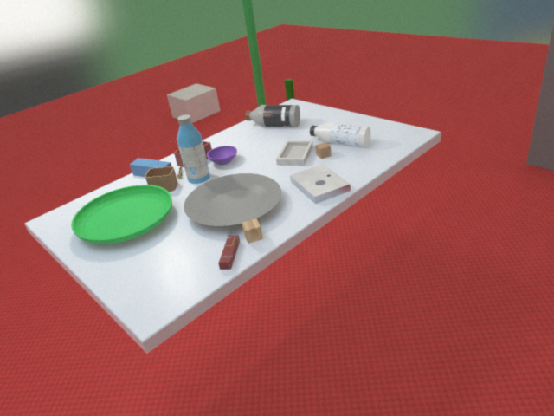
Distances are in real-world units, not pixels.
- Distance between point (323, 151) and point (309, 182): 0.155m
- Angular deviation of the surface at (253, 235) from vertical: 0 degrees
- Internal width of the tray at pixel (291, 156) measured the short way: 0.061m
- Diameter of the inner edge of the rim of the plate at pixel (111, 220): 0.213m
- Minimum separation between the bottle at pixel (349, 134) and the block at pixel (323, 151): 0.037m
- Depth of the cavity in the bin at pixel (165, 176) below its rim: 0.043m
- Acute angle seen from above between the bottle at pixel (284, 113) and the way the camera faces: 68 degrees
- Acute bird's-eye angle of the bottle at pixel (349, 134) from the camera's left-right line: 30 degrees
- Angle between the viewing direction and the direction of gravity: 58 degrees
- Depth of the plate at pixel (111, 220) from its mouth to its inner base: 0.023m
